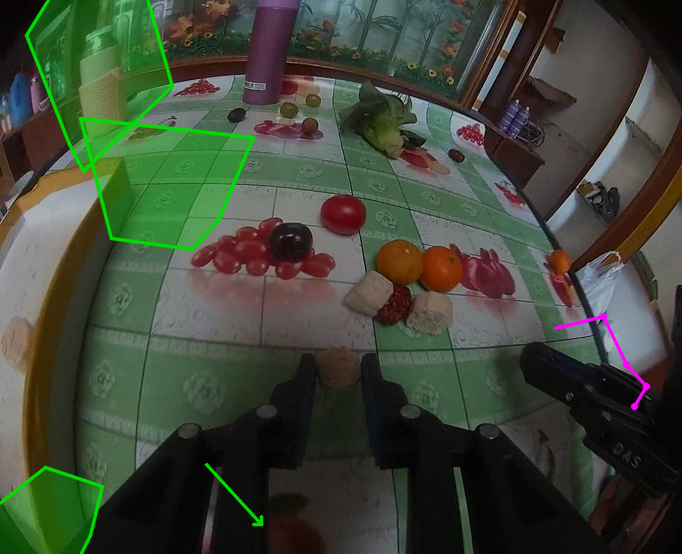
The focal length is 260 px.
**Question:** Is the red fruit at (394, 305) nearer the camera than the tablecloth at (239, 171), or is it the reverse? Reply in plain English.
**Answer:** When the red fruit at (394, 305) and the tablecloth at (239, 171) are compared by distance to the camera, the closer is the red fruit.

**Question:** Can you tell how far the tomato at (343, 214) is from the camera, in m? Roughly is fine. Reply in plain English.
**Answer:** The camera sees the tomato at (343, 214) at a depth of 0.18m.

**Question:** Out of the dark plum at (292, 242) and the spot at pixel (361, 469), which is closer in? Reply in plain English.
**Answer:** When the dark plum at (292, 242) and the spot at pixel (361, 469) are compared by distance to the camera, the closer is the spot at pixel (361, 469).

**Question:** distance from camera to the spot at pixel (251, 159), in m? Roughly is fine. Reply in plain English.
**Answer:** The camera depth at the spot at pixel (251, 159) is 0.23m.

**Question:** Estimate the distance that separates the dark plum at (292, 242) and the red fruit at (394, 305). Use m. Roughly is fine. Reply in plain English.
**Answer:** The distance separating the dark plum at (292, 242) and the red fruit at (394, 305) is roughly 0.07m.

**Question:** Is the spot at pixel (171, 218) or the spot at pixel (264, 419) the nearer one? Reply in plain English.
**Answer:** In this photo, of the spot at pixel (171, 218) and the spot at pixel (264, 419), the one closer to the camera is the spot at pixel (264, 419).

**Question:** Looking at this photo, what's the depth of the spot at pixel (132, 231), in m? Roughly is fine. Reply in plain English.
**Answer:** In camera coordinates, the spot at pixel (132, 231) has a depth of 0.15m.

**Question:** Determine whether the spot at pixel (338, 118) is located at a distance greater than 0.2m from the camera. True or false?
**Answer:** True

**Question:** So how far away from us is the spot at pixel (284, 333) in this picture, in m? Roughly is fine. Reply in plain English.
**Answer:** From where the picture was taken, the spot at pixel (284, 333) is about 0.14m away.

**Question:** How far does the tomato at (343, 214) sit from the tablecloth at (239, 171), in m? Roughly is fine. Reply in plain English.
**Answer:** The tablecloth at (239, 171) and the tomato at (343, 214) sit about 0.12m from each other.

